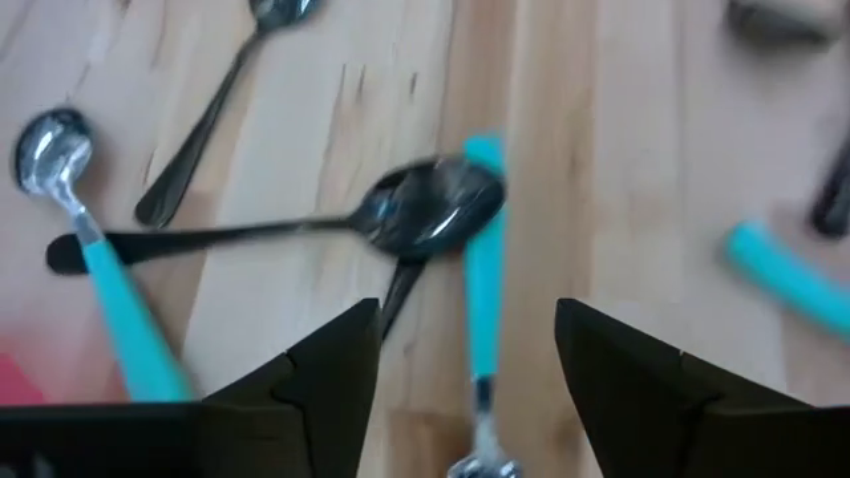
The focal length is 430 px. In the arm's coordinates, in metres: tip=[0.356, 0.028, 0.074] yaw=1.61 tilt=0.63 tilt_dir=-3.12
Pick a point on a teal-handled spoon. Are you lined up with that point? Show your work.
Teal-handled spoon: pixel (481, 286)
Going straight down, the gripper lands at: (451, 338)
Error right in the picture ≈ 0.014 m
Error up in the picture ≈ 0.021 m
Picture right, in the arm's axes = (cos(yaw), sin(yaw)) = (cos(1.61), sin(1.61)) = (-0.039, 0.999)
Picture up, in the arm's axes = (-sin(yaw), cos(yaw)) = (-0.999, -0.039)
Move = error right × picture right + error up × picture up = 0.014 × (-0.039, 0.999) + 0.021 × (-0.999, -0.039) = (-0.022, 0.013) m
New position = tip + move = (0.356, 0.028) + (-0.022, 0.013) = (0.334, 0.041) m
Length of the move = √((-0.022)² + 0.013²) = 0.026 m
Lined up (within 0.02 m)? 0.026 ≥ 0.02, so no
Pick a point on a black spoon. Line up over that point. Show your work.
Black spoon: pixel (415, 210)
Going straight down, the gripper lands at: (451, 338)
Error right in the picture ≈ -0.015 m
Error up in the picture ≈ 0.052 m
Picture right, in the arm's axes = (cos(yaw), sin(yaw)) = (cos(1.61), sin(1.61)) = (-0.039, 0.999)
Picture up, in the arm's axes = (-sin(yaw), cos(yaw)) = (-0.999, -0.039)
Move = error right × picture right + error up × picture up = -0.015 × (-0.039, 0.999) + 0.052 × (-0.999, -0.039) = (-0.051, -0.017) m
New position = tip + move = (0.356, 0.028) + (-0.051, -0.017) = (0.305, 0.011) m
Length of the move = √((-0.051)² + (-0.017)²) = 0.054 m
Lined up to begin with (within 0.02 m)? 0.054 ≥ 0.02, so no
